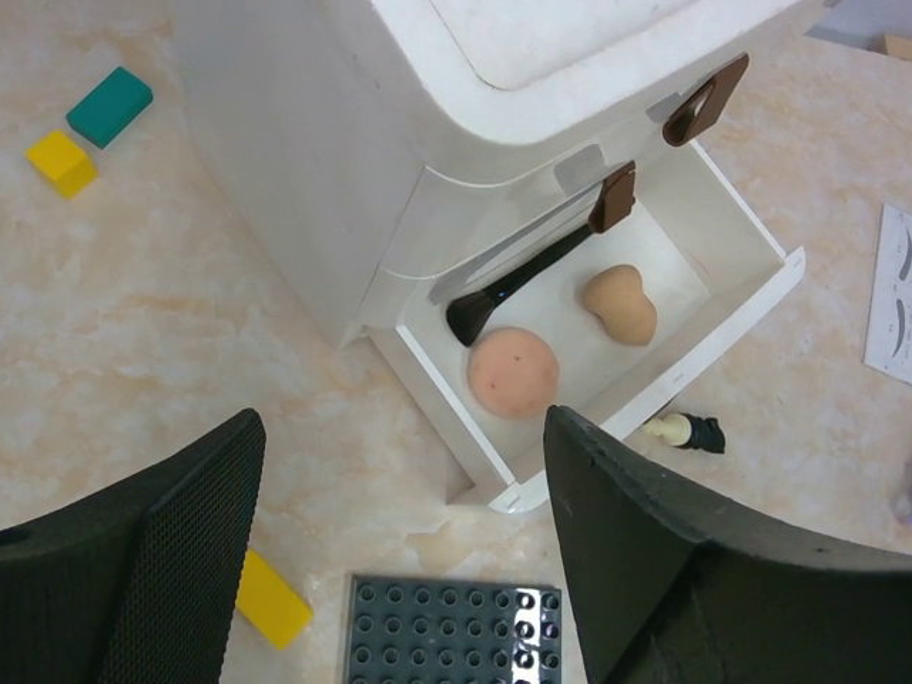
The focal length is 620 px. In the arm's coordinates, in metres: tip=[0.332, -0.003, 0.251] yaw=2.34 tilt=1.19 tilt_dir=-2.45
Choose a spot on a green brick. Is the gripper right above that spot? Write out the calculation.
Green brick: at (114, 103)
Going straight down, the gripper lands at: (325, 493)
Offset right in the image ≈ -0.145 m
Offset up in the image ≈ 0.234 m
Image right, in the arm's axes = (cos(yaw), sin(yaw)) = (cos(2.34), sin(2.34)) = (-0.696, 0.718)
Image up, in the arm's axes = (-sin(yaw), cos(yaw)) = (-0.718, -0.696)
Move = offset right × image right + offset up × image up = -0.145 × (-0.696, 0.718) + 0.234 × (-0.718, -0.696) = (-0.067, -0.267) m
Goal = tip + move = (0.332, -0.003) + (-0.067, -0.267) = (0.265, -0.270) m
Length of the move = √((-0.067)² + (-0.267)²) = 0.275 m
Lined up (within 0.02 m)? 0.275 ≥ 0.02, so no
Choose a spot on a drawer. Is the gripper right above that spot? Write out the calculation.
Drawer: at (710, 260)
Going straight down, the gripper lands at: (325, 493)
Offset right in the image ≈ 0.259 m
Offset up in the image ≈ 0.161 m
Image right, in the arm's axes = (cos(yaw), sin(yaw)) = (cos(2.34), sin(2.34)) = (-0.696, 0.718)
Image up, in the arm's axes = (-sin(yaw), cos(yaw)) = (-0.718, -0.696)
Move = offset right × image right + offset up × image up = 0.259 × (-0.696, 0.718) + 0.161 × (-0.718, -0.696) = (-0.296, 0.074) m
Goal = tip + move = (0.332, -0.003) + (-0.296, 0.074) = (0.036, 0.071) m
Length of the move = √((-0.296)² + 0.074²) = 0.305 m
Lined up (within 0.02 m)? 0.305 ≥ 0.02, so no
